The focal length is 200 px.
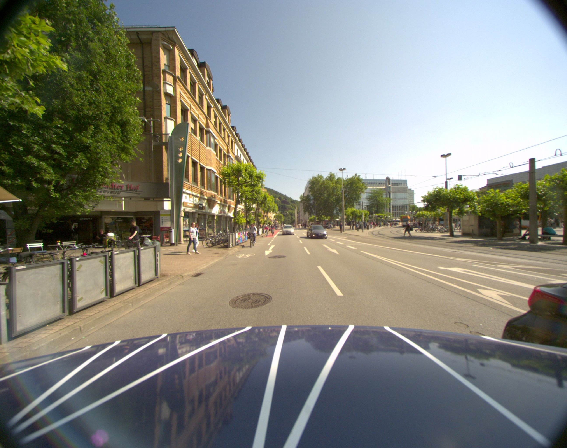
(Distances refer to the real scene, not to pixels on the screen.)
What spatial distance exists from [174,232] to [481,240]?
2544 centimetres

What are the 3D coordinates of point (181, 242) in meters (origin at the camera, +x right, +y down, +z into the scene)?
(-8.08, 1.28, 15.52)

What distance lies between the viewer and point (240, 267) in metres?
8.21

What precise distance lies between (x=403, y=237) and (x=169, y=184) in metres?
23.4

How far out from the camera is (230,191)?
2853 cm

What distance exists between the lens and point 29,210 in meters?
8.26

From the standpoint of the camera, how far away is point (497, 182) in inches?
2421

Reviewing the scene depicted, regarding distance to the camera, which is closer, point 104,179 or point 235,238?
point 104,179

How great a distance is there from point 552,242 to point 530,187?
4319 millimetres

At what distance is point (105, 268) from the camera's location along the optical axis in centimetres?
406

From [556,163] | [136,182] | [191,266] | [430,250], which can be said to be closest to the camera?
[191,266]

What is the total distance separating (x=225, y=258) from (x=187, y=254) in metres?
1.87

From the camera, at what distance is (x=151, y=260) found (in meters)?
5.34

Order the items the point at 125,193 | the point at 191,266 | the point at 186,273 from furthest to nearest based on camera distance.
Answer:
the point at 125,193 → the point at 191,266 → the point at 186,273

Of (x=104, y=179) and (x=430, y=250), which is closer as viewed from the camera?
(x=104, y=179)

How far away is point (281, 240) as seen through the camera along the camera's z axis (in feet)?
65.7

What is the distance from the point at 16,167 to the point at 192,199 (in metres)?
10.5

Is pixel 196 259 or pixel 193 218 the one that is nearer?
pixel 196 259

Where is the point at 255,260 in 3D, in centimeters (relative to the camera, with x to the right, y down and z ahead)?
(-137, 164, 945)

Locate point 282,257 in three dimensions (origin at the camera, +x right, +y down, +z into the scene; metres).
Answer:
(-0.09, 1.56, 9.92)

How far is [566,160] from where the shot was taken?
54419 millimetres

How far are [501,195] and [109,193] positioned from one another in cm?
2929

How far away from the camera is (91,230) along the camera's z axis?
24016 millimetres
